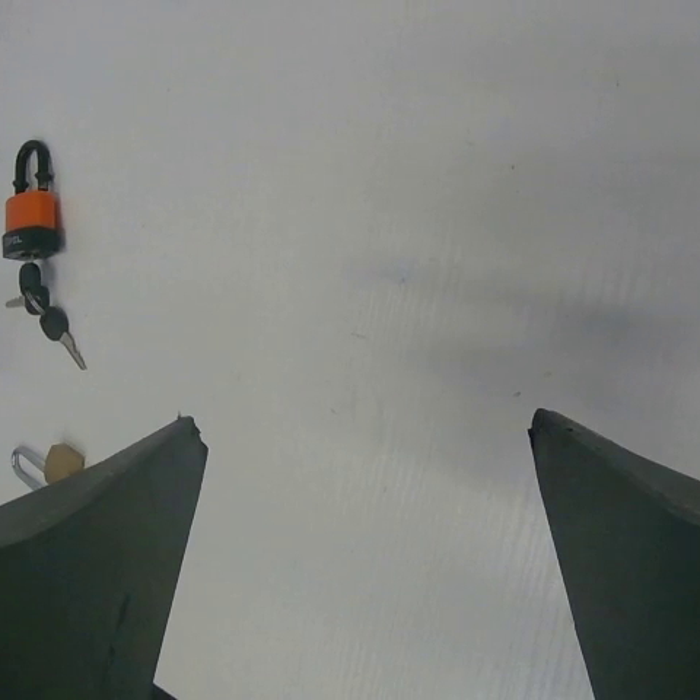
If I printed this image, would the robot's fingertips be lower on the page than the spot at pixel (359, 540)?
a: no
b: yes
a
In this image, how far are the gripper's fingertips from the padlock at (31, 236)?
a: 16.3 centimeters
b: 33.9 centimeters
b
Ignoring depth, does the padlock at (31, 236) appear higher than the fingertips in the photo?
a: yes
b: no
a
